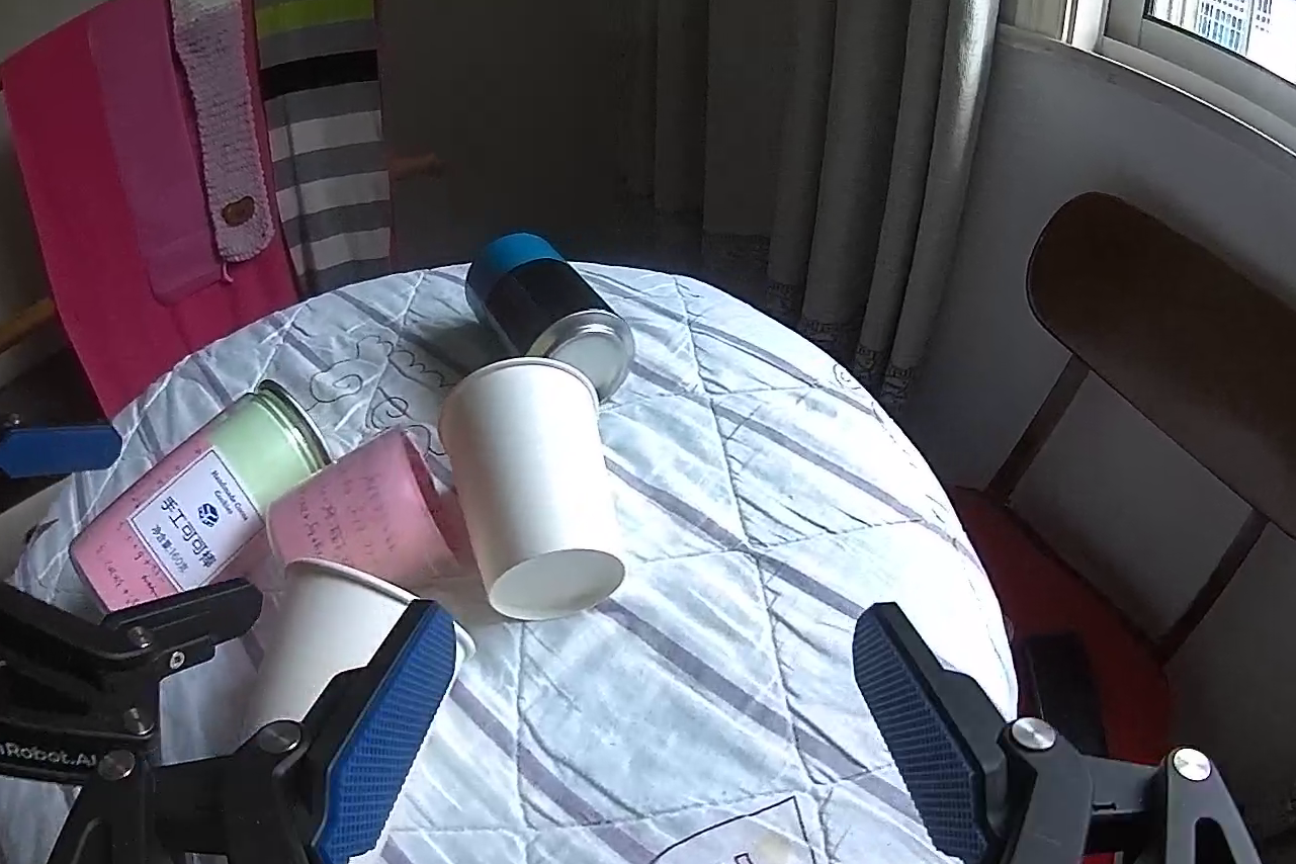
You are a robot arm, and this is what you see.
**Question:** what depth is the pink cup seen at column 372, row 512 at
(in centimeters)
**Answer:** 22

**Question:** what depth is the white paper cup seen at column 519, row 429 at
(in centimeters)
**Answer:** 23

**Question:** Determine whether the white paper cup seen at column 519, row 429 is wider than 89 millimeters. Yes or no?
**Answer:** no

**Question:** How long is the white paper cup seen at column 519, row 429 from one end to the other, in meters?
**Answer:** 0.10

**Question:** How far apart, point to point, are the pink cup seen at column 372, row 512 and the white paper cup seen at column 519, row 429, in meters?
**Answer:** 0.06

